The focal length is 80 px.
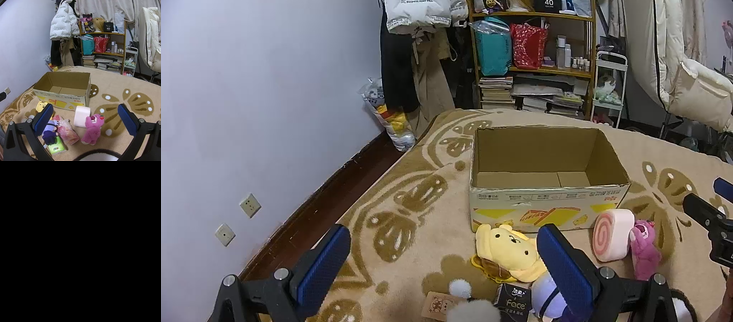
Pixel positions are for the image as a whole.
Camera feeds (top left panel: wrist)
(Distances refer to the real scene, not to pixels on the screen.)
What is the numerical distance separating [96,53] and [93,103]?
1.01 meters

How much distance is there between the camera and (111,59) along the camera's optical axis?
1137mm

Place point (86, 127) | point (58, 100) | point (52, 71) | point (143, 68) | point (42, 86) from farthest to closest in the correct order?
point (143, 68) > point (52, 71) > point (42, 86) > point (58, 100) > point (86, 127)

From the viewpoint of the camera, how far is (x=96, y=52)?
1.11m

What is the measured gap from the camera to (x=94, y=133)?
182mm

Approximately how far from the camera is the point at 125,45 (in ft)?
2.77

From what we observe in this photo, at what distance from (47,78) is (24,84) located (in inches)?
39.18

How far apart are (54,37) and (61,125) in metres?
0.97

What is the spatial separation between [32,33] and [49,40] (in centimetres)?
36.9

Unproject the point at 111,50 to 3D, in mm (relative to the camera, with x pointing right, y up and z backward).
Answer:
(482, 466, -1061)

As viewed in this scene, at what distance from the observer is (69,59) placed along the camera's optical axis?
1.27 metres

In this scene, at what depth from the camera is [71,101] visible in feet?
0.90

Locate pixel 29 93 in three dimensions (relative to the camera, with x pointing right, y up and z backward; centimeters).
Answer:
(-36.3, -8.6, -44.8)

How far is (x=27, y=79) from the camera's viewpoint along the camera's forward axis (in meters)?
1.07

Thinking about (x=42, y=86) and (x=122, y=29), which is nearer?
(x=42, y=86)

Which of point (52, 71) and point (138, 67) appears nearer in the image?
point (52, 71)

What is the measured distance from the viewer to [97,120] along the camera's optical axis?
0.717ft

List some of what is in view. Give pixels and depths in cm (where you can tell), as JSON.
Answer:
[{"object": "purple doll", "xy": [50, 132], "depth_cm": 18.9}, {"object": "pink bear plush", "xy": [93, 129], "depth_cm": 19.7}, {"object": "green tissue pack", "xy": [56, 146]}, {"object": "cardboard box", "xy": [63, 99], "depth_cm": 27.5}, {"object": "pink roll cushion", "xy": [81, 116], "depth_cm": 23.9}]
